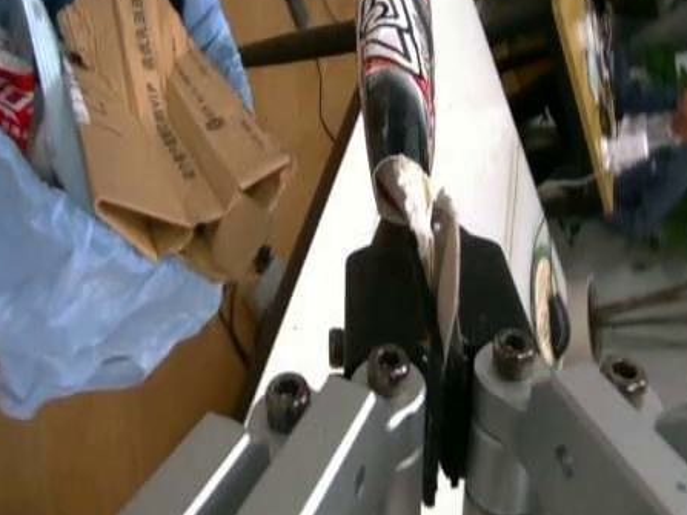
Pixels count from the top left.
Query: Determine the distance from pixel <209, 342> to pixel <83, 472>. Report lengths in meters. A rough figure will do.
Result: 0.4m
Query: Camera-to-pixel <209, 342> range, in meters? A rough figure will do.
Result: 1.3m
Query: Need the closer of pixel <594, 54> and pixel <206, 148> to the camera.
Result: pixel <206, 148>
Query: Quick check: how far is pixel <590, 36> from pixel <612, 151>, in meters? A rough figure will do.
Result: 0.3m
